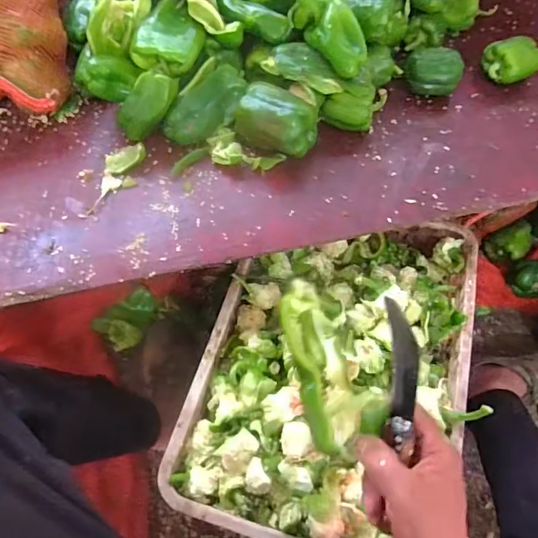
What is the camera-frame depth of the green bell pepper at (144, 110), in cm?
67.5
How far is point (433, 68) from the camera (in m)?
0.741
